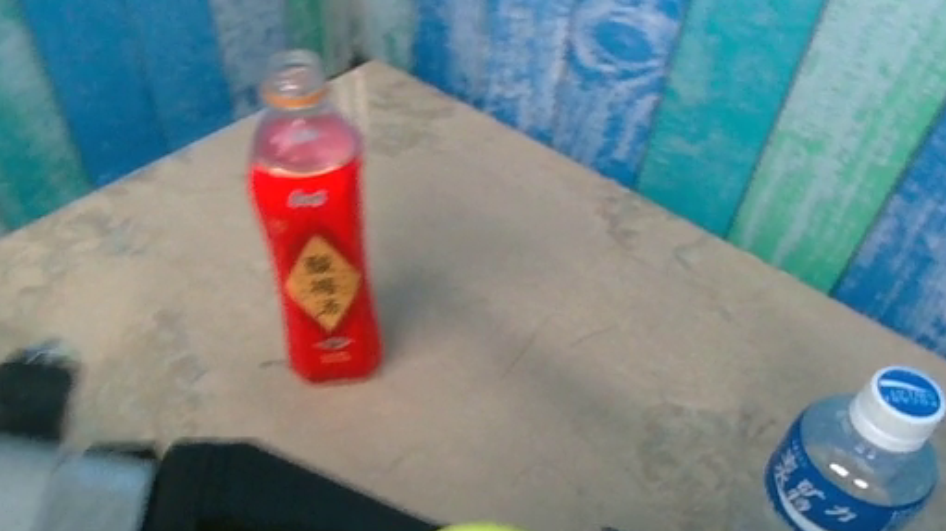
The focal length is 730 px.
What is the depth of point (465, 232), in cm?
59.5
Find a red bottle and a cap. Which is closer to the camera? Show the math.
Red bottle: at (304, 171), depth ≈ 35.7 cm
Cap: at (900, 407), depth ≈ 29.1 cm
Depths: 29.1 < 35.7
Closer: cap
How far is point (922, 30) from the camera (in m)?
0.445
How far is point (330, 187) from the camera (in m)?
0.364
